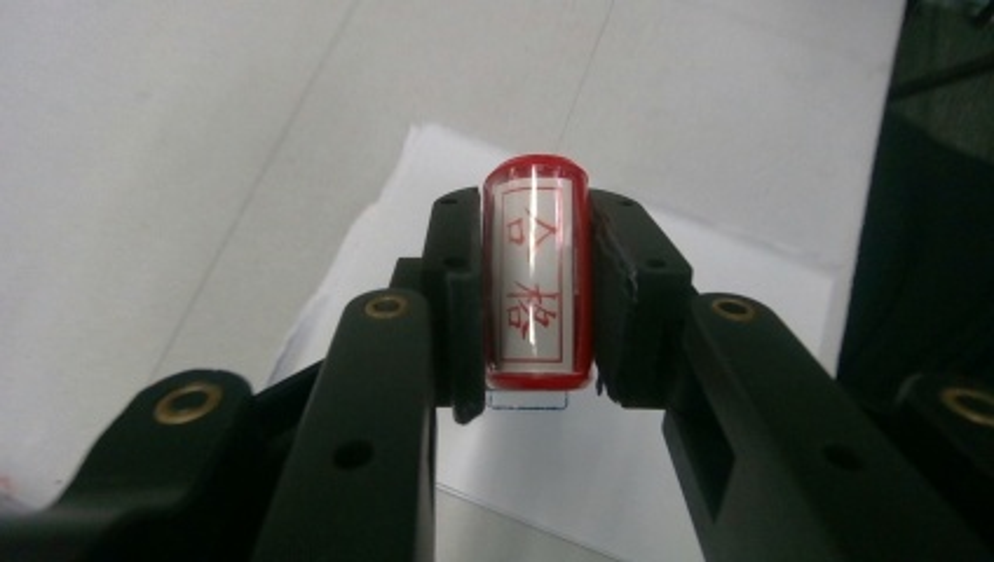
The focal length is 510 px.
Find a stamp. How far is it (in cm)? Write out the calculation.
Location: (535, 279)
Edges: (534, 155), (540, 389)
Size in pixels = sqrt((540 - 534)**2 + (389 - 155)**2) = 234 px
True size ~ 4.8 cm
Depth = focal length * true size / size in pixels = 510 * 4.8 / 234 = 10.5 cm
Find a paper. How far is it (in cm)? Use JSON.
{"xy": [606, 467], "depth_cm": 15.0}
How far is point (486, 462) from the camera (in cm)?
14.9
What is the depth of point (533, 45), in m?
0.19
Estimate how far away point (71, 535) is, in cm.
4.1
